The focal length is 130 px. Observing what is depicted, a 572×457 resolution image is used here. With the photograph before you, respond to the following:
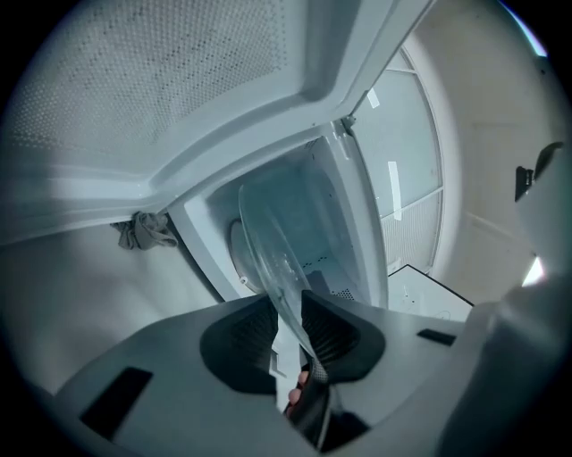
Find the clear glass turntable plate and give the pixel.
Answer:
[273,241]

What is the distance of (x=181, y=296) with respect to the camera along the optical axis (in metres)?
0.132

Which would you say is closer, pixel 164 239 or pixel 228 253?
pixel 164 239

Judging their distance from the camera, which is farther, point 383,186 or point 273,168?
point 383,186

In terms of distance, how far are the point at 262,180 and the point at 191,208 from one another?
0.235 m

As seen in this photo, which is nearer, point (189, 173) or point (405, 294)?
point (189, 173)

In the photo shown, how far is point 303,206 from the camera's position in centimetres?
39.3

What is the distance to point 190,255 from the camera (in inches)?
6.85

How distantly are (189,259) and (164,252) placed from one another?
4.2 centimetres

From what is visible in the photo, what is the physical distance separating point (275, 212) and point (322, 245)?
0.180m

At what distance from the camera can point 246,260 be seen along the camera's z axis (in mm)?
255

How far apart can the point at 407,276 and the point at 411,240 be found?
1.203 feet

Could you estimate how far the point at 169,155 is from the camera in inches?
2.83

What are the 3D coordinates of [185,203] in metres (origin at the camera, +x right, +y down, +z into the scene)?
(-0.120, -0.029, 0.136)

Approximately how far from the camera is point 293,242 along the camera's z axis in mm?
425

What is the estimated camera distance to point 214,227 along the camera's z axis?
0.195m

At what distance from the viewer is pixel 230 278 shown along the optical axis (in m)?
0.177

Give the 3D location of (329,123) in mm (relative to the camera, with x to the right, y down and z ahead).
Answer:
(43, -106, 113)
